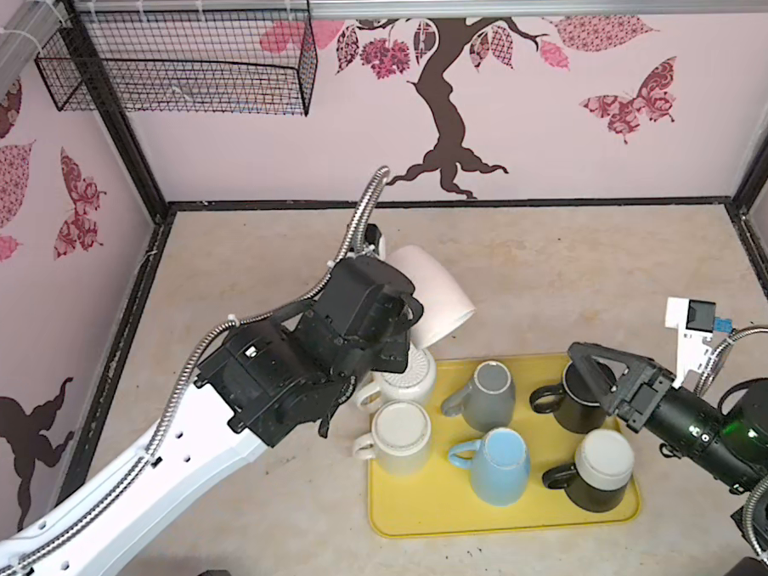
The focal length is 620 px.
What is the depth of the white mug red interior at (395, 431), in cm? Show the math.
Endpoints: (358, 435), (432, 427)
Physical size ~ 10.3 cm
Size in the image = sqrt((432 - 358)**2 + (435 - 427)**2) = 74 px
Depth = focal length * physical size / size in the image = 620 * 10.3 / 74 = 86.3 cm
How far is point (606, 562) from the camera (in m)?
0.82
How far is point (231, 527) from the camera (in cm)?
85.0
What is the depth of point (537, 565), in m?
0.82
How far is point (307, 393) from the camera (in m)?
0.45
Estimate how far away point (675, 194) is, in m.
1.24
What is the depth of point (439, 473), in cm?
89.7
